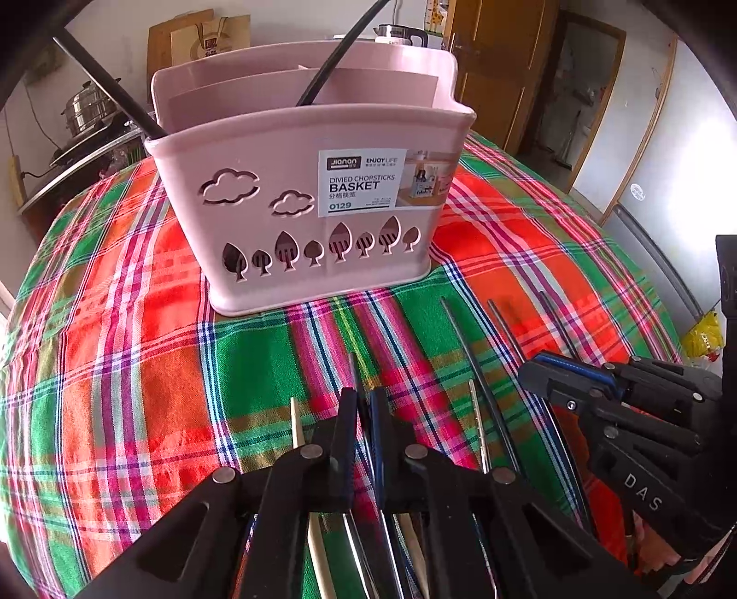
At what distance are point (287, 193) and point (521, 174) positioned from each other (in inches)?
14.30

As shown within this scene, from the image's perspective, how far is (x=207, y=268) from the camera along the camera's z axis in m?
0.131

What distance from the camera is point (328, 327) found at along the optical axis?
15.5 cm

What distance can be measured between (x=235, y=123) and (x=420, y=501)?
0.443 ft

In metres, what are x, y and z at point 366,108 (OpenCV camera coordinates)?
(0.001, -0.081, 0.085)

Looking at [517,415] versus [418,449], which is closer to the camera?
[418,449]

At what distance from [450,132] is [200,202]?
0.371 feet

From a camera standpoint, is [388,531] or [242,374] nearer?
[388,531]

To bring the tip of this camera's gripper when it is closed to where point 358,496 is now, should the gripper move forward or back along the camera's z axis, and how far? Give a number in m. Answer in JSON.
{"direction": "back", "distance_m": 0.022}

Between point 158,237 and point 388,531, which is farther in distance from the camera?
point 158,237

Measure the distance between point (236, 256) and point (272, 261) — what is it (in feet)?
0.064

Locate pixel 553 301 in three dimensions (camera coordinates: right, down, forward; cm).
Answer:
(14.4, -1.6, 18.2)

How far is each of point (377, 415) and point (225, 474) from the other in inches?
2.23

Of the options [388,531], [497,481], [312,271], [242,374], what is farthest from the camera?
[312,271]

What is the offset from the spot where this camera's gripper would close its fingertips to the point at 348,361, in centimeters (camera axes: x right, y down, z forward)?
(-0.9, -1.5, 1.3)

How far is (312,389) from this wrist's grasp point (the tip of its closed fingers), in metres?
0.026

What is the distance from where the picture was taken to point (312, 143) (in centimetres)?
9.3

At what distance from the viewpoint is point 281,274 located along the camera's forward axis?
0.150m

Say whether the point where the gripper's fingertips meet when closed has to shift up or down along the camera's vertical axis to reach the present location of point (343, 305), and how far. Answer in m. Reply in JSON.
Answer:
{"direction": "up", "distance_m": 0.045}

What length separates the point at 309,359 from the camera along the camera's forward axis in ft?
0.471

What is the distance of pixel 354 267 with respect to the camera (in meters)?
0.162

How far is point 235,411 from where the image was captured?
12.3 cm

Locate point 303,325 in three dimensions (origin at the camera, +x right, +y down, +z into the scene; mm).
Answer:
(-34, 2, 155)

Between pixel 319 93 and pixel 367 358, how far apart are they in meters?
0.141

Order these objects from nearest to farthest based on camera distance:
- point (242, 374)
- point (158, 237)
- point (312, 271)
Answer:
point (242, 374)
point (312, 271)
point (158, 237)

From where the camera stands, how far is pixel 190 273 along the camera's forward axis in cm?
16.7

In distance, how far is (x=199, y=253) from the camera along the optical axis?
12.1 centimetres
